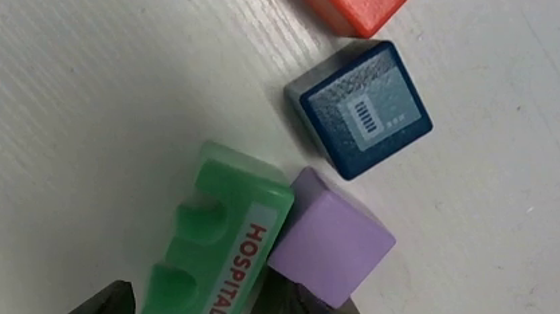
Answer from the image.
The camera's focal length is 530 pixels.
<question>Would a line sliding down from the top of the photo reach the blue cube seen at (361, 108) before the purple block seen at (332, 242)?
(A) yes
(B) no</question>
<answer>(A) yes</answer>
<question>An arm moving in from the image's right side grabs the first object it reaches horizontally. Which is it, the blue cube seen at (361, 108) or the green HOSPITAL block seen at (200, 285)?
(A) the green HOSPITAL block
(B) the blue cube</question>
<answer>(B) the blue cube</answer>
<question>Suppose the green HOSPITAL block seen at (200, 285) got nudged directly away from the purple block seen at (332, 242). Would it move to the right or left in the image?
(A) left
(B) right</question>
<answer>(A) left</answer>
